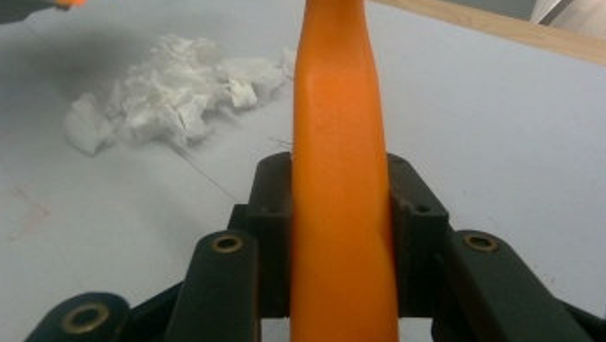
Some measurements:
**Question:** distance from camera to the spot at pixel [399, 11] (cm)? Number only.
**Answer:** 42

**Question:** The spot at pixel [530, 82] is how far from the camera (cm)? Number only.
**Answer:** 31

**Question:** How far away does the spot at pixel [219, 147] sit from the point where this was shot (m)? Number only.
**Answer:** 0.27

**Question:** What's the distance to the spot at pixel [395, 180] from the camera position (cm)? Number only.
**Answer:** 9

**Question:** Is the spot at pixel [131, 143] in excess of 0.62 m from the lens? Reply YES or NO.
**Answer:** NO

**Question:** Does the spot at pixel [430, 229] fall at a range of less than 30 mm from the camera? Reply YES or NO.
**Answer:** NO

